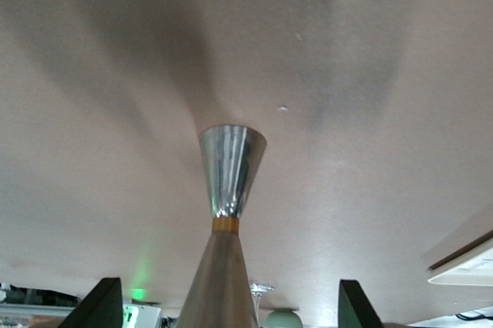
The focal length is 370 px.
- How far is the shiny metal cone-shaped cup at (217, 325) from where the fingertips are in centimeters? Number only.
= 1.2
